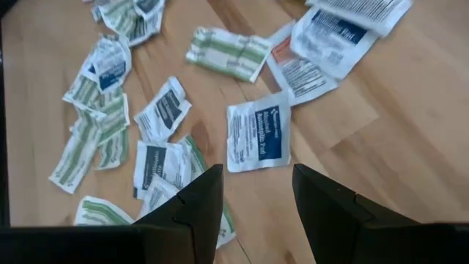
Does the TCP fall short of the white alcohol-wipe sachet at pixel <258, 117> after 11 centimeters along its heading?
no

